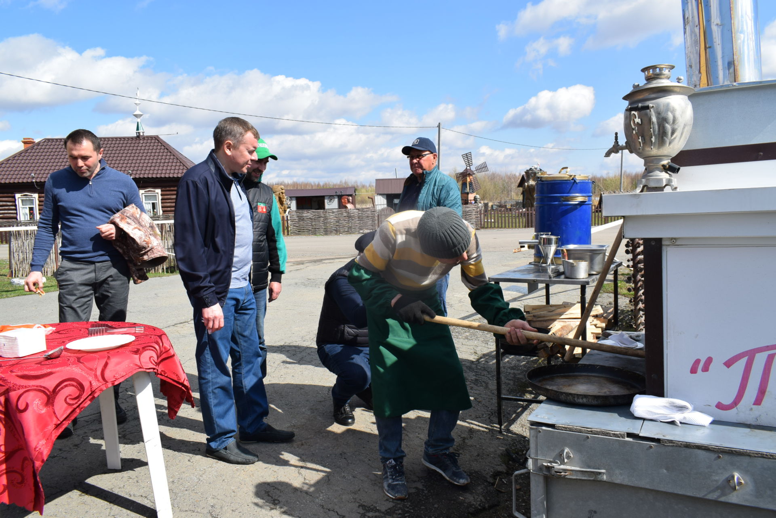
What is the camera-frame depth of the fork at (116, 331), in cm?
273.8
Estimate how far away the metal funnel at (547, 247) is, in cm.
448.0
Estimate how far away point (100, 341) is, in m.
2.408
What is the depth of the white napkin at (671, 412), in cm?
200.0
